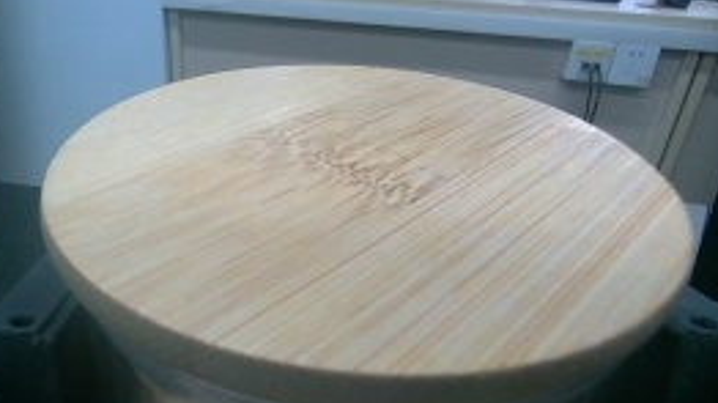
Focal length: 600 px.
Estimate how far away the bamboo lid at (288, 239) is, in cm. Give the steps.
Real span ≈ 6.9 cm
Edges: (47, 239), (691, 239)
Apparent span = 691 - 47 = 644 px
Distance = focal length × real span / apparent span = 600 × 6.9 / 644 = 6.4 cm
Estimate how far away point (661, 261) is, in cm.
6.1
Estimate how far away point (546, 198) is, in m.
0.07
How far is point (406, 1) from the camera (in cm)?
133.0
